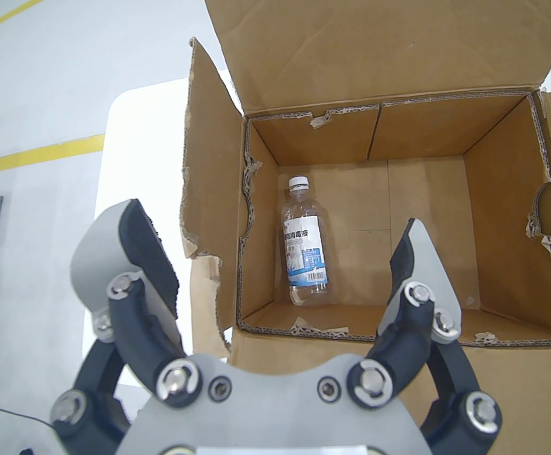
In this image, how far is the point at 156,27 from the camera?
1.344 m

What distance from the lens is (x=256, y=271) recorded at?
1.056 ft

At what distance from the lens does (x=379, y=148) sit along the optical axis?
359 mm

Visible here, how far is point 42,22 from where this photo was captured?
5.244ft

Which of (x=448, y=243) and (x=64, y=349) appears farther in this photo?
(x=64, y=349)

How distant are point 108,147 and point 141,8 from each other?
4.943ft

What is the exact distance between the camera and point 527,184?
24.8cm

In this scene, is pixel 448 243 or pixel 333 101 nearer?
pixel 333 101

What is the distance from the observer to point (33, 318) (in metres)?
1.244

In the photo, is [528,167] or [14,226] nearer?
[528,167]

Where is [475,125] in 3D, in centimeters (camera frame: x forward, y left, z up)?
(29.0, -24.3, 12.3)

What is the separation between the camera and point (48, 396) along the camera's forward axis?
3.846 feet

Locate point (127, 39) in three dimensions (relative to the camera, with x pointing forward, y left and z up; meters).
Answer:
(1.377, 0.874, 1.101)

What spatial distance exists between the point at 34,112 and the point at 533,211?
7.368ft

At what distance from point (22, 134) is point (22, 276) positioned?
2.844 feet

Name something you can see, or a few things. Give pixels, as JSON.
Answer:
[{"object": "clear white-capped plastic bottle", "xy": [304, 243]}]

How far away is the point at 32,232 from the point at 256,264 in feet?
5.302

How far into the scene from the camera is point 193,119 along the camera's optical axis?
18.1 cm
